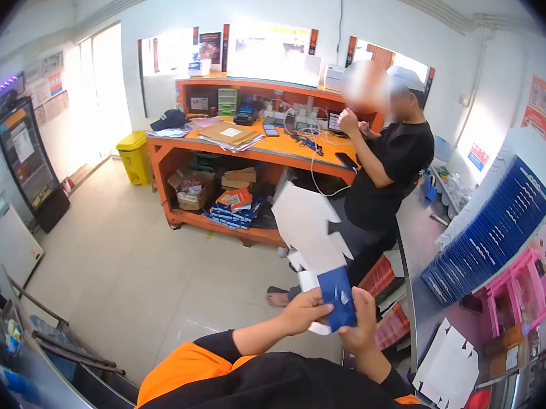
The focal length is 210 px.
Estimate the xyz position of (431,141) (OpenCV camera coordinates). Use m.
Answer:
(0.704, -0.283, 0.706)

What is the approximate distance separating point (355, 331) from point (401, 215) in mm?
737

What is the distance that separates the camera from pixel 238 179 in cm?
183.6

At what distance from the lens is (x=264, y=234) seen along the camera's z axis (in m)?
1.687

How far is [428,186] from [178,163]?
1.892 meters

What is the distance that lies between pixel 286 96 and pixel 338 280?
4.825 feet

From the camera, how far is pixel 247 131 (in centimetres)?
123.9

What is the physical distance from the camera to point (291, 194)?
15.59 inches

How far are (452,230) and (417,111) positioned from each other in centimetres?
54.7

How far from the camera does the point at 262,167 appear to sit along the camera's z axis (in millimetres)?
1761

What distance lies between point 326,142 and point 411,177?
0.599 m

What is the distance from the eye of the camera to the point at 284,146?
117.2 centimetres

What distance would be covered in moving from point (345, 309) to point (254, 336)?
0.166 metres

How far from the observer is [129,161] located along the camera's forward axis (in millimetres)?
2033

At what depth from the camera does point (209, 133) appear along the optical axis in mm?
1173

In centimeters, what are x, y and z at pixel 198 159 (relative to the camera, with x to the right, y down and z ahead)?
(-70.9, -43.4, 189.0)

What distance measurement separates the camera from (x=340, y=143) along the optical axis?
48.85 inches

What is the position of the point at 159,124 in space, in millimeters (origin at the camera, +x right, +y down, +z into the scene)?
(-775, -556, 1215)
